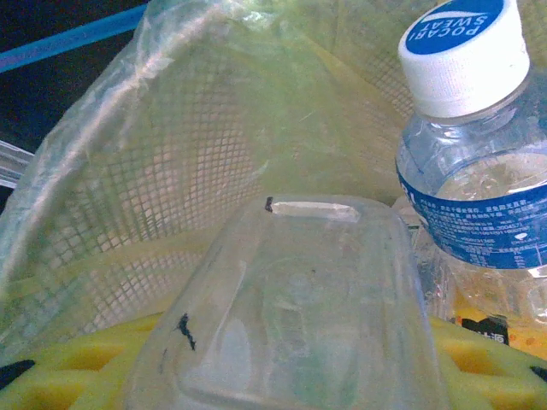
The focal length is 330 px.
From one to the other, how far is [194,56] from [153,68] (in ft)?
0.041

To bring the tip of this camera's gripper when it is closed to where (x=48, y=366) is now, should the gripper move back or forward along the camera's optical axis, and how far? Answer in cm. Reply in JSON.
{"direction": "back", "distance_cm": 3.2}

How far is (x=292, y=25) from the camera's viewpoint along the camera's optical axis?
0.347 feet

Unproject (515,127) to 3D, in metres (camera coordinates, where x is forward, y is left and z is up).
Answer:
(0.097, -0.072, 0.023)

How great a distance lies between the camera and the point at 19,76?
0.989ft

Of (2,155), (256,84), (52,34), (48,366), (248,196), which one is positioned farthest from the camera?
(2,155)

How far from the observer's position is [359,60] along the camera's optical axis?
13.5 cm

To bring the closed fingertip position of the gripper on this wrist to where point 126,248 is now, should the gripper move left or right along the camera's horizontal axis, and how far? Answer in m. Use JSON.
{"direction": "left", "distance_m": 0.045}

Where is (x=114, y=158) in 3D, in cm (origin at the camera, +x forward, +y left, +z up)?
(8.6, 4.1, 1.2)

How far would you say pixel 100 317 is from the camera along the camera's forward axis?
0.092 meters

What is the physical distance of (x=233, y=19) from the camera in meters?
0.090

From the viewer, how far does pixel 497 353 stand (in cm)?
6.2

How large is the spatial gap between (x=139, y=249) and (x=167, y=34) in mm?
63

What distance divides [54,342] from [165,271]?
40mm

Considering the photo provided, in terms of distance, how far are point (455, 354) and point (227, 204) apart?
0.328ft

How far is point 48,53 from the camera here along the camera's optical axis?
0.282m

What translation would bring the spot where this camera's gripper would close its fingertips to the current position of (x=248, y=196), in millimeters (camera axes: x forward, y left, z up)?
(61, 13, 38)

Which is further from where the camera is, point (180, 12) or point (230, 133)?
point (230, 133)

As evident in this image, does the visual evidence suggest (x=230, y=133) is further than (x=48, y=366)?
Yes

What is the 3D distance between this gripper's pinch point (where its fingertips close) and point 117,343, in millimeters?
42

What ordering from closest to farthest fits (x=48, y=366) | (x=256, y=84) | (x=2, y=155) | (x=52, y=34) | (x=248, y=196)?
(x=48, y=366)
(x=256, y=84)
(x=248, y=196)
(x=52, y=34)
(x=2, y=155)

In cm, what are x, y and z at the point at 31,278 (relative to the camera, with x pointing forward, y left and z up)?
(7.6, 5.6, -1.7)

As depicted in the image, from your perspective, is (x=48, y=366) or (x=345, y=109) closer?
(x=48, y=366)

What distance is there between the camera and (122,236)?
0.315 feet

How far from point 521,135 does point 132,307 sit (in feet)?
0.422

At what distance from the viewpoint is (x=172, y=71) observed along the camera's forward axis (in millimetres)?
88

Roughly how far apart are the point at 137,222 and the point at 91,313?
28 millimetres
